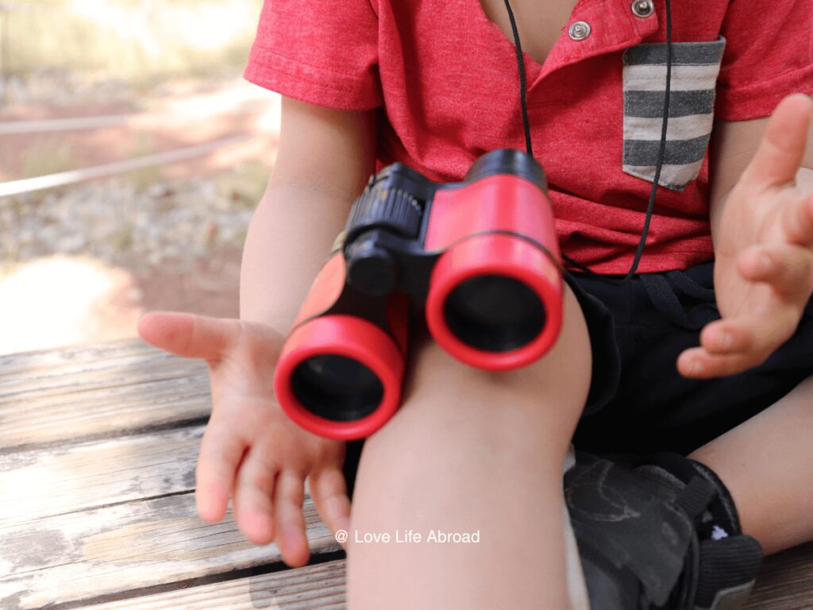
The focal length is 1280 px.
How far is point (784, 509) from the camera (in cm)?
51.8
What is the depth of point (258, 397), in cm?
48.0
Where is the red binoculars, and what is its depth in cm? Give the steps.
Location: (433, 271)
Edge pixels: (281, 405), (545, 191)
Size in pixels = sqrt((545 - 281)**2 + (405 - 191)**2) = 340 px
Physical size ~ 11.4 cm
Distance from the camera = focal length * physical size / size in pixels = 1280 * 11.4 / 340 = 42.9 cm
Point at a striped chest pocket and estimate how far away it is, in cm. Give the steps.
Location: (680, 108)
Edge pixels: (657, 181), (680, 43)
Size in pixels = sqrt((680 - 657)**2 + (181 - 43)**2) = 140 px
Physical size ~ 6.3 cm
Distance from the camera = focal length * physical size / size in pixels = 1280 * 6.3 / 140 = 57.6 cm
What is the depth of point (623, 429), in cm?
57.9
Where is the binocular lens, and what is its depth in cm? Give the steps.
Location: (495, 313)
Edge pixels: (443, 306), (545, 319)
Size in pixels = sqrt((545 - 443)**2 + (319 - 306)**2) = 103 px
Physical size ~ 3.3 cm
Distance from the camera = focal length * physical size / size in pixels = 1280 * 3.3 / 103 = 41.0 cm
